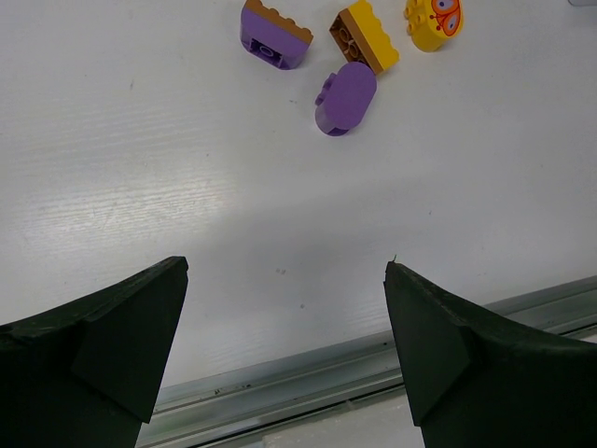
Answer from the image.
- Would you say the surface at (214, 205) lies more than 0.5 meters from where the camera is?
= No.
- Find the depth of the surface at (441, 100). I need it in m. A rough figure will do.
= 0.37
- I want to know how far the surface at (424, 199) is from the camera. I need it in m. A rough figure will do.
= 0.37
